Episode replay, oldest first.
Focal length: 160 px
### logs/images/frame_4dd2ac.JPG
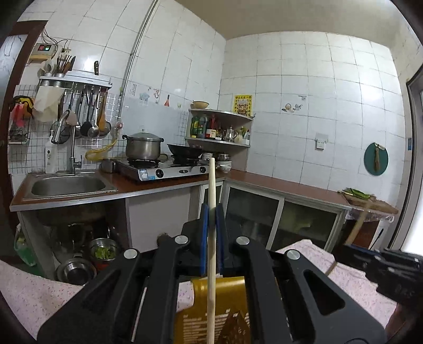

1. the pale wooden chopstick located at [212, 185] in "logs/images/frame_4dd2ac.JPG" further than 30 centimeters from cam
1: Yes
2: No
2
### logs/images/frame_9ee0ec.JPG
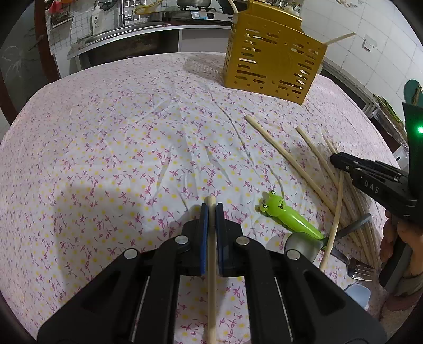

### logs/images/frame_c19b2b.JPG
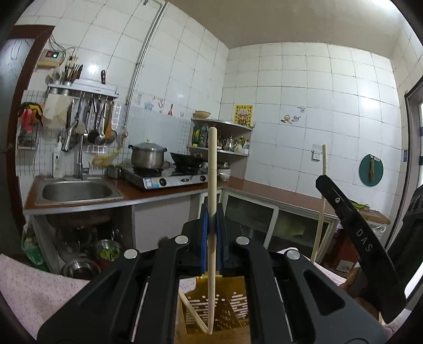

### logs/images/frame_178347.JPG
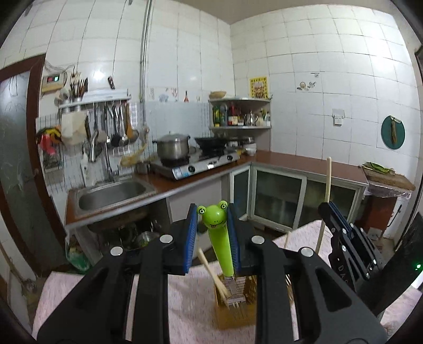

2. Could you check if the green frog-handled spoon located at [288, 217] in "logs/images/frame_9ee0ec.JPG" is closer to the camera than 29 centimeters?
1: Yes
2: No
1
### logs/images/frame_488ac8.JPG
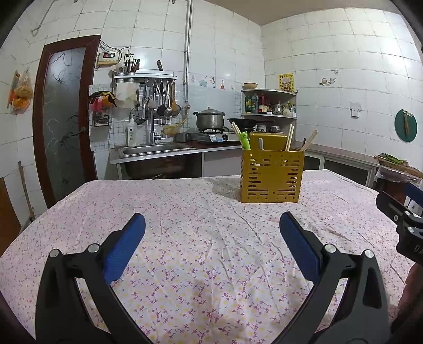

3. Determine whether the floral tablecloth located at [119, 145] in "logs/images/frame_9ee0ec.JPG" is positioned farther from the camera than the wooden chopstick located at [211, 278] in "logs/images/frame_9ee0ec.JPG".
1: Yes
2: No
1
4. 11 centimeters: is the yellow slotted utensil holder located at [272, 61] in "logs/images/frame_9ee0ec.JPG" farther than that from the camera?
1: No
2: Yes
2
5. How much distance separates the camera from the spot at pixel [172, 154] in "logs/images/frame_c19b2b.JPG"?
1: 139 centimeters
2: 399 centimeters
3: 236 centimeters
1
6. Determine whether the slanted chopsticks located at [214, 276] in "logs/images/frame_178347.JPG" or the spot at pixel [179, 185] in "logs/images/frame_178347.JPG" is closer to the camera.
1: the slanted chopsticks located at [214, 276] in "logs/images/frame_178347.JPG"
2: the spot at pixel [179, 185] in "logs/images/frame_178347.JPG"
1
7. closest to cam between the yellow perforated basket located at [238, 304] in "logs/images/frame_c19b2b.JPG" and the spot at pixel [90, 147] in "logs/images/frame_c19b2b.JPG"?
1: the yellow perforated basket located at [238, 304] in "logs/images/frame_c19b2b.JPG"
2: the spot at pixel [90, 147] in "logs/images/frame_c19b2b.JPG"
1
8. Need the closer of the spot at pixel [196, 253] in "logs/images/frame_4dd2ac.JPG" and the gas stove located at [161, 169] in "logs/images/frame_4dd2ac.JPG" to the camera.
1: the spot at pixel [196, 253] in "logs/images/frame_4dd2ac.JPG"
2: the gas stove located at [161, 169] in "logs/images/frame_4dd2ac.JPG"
1
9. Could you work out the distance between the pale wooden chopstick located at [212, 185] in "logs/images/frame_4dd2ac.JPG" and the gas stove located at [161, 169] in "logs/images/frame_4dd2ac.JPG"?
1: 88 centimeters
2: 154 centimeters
1
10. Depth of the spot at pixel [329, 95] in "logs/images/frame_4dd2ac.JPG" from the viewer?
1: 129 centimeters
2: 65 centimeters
1
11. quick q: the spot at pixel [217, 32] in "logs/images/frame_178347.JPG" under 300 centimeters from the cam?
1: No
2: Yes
2
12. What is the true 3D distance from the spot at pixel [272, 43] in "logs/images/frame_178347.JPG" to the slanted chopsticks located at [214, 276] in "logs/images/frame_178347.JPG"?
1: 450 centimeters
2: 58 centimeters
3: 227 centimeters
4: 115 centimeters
3
